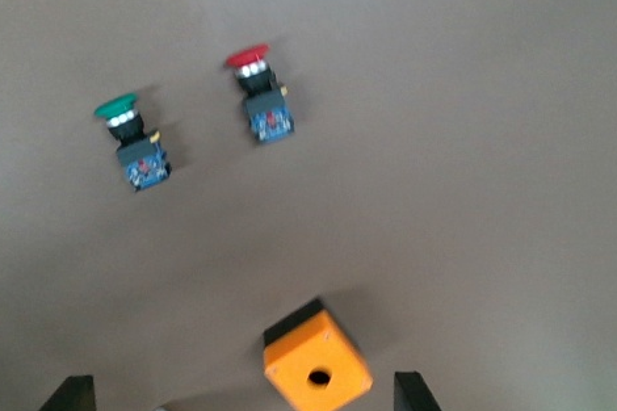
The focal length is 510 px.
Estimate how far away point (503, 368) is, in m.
0.550
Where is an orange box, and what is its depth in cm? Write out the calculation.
Position in the image: (318, 369)
Opposite edges: (283, 319), (341, 406)
Size in pixels = √((341 - 283)² + (406 - 319)²) = 105 px
Physical size ≈ 9.8 cm
Depth = focal length × physical size / size in pixels = 510 × 9.8 / 105 = 47.6 cm
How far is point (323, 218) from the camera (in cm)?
48.5
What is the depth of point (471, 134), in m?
0.468
